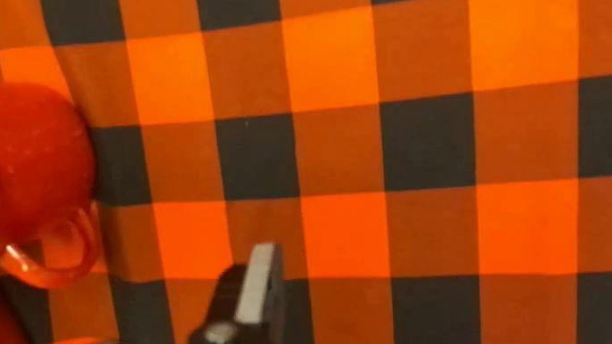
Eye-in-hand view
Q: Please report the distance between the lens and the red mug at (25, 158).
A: 29.5 cm
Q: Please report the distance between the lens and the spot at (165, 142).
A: 33.0 cm
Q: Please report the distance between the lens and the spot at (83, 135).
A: 33.6 cm
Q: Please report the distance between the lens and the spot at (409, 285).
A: 30.0 cm
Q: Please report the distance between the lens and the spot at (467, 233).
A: 28.5 cm
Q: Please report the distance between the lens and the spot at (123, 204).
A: 34.6 cm
